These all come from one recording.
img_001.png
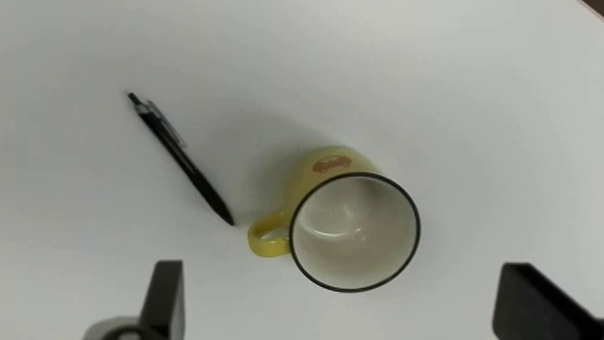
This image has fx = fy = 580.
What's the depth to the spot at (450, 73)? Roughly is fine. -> About 50 centimeters.
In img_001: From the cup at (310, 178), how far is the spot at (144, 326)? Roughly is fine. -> About 33 centimeters.
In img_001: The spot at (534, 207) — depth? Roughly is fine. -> About 54 centimeters.
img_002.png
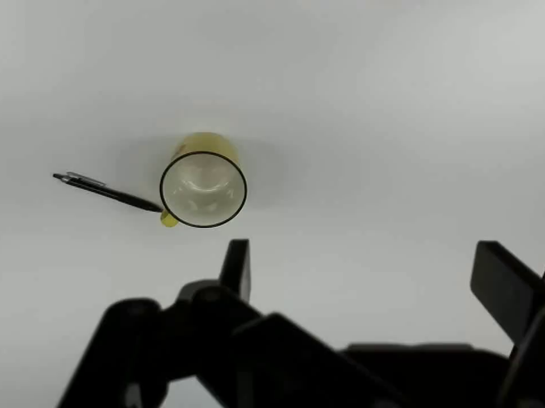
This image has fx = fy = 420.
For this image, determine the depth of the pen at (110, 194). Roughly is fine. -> About 55 centimeters.
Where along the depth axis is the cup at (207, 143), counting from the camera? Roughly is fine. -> About 49 centimeters.
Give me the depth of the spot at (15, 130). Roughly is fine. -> About 51 centimeters.
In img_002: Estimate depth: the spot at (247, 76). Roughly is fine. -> About 51 centimeters.
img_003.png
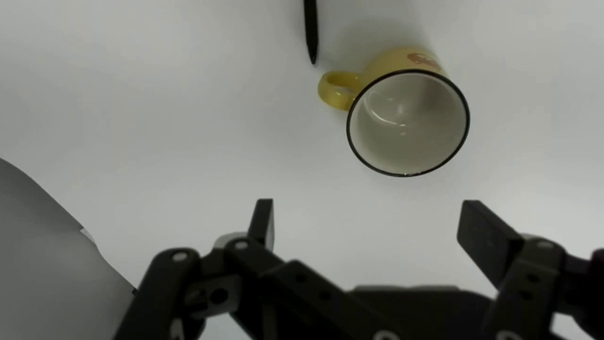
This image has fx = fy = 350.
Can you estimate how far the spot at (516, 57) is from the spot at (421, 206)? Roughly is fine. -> About 19 centimeters.
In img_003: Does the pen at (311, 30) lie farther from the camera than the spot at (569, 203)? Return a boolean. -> False
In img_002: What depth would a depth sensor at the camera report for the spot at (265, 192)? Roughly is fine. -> About 58 centimeters.
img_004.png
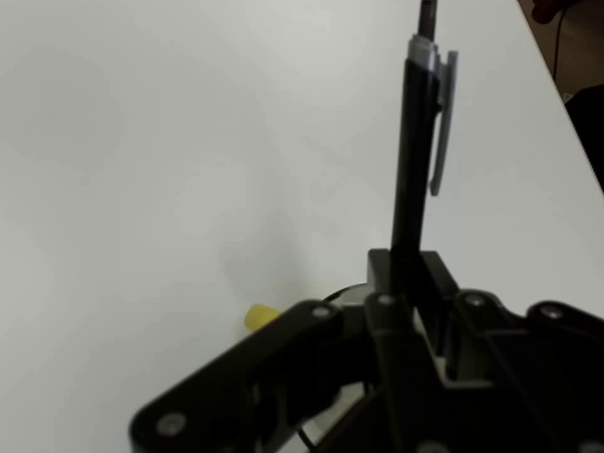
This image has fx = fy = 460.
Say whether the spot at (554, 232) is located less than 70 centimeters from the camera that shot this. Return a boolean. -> True
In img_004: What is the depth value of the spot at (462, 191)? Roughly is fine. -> About 36 centimeters.
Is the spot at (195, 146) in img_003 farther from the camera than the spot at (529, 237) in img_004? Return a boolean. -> True
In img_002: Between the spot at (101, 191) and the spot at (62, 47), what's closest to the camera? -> The spot at (62, 47).
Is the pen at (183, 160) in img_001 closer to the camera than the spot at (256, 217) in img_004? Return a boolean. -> False
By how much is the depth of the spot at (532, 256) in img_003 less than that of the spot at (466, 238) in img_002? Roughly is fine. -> 55 centimeters.
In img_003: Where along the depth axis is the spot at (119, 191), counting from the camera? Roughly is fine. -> About 52 centimeters.
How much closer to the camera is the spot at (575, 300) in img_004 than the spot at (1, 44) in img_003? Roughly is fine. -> 8 centimeters.
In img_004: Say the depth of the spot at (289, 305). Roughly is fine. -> About 33 centimeters.
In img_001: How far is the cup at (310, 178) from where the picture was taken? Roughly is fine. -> About 44 centimeters.
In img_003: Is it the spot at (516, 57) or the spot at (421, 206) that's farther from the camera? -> The spot at (421, 206).
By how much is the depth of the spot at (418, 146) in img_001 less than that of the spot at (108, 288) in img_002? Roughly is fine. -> 12 centimeters.
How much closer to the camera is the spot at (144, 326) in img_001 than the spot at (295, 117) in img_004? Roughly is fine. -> 25 centimeters.
